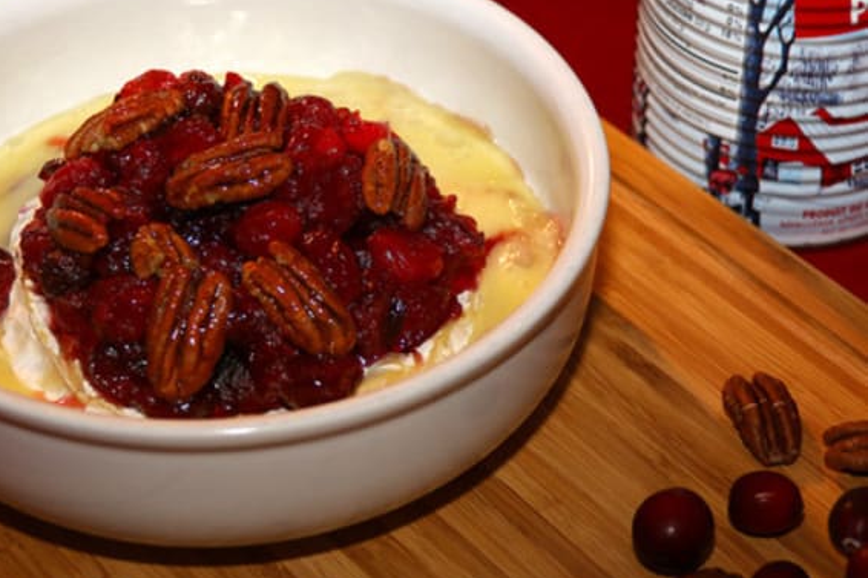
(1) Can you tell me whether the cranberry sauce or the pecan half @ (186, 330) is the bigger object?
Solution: cranberry sauce
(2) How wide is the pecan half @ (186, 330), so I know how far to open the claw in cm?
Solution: 1.6
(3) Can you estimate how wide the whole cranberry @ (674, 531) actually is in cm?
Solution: 1.8
